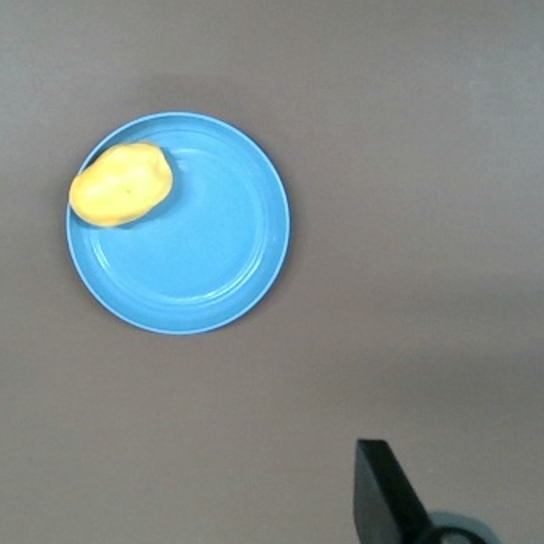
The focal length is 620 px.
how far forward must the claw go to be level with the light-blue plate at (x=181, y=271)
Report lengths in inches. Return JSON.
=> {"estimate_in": 16.3}
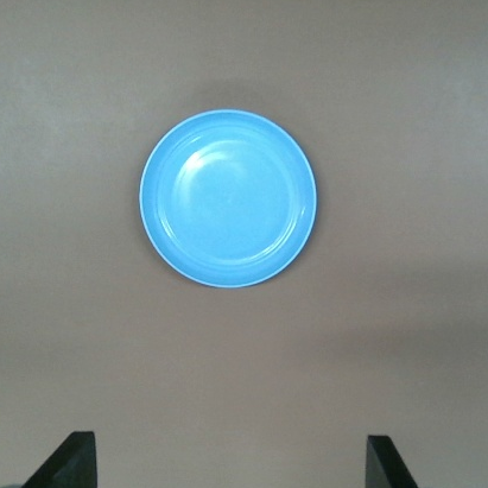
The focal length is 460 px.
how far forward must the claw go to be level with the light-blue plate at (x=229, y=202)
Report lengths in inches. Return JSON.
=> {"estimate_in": 15.4}
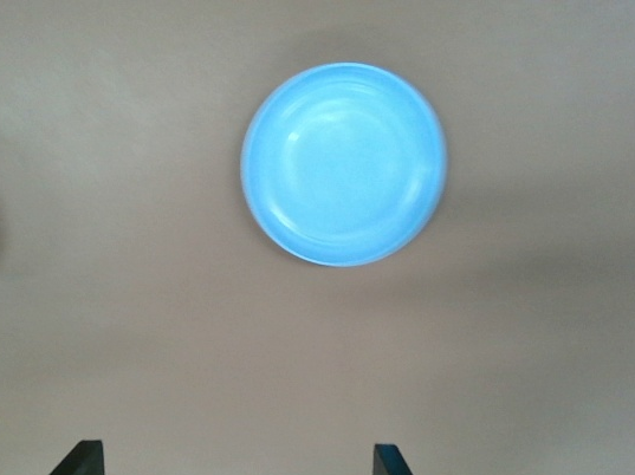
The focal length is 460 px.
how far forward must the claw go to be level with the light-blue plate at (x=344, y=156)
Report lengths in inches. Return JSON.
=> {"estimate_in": 12.9}
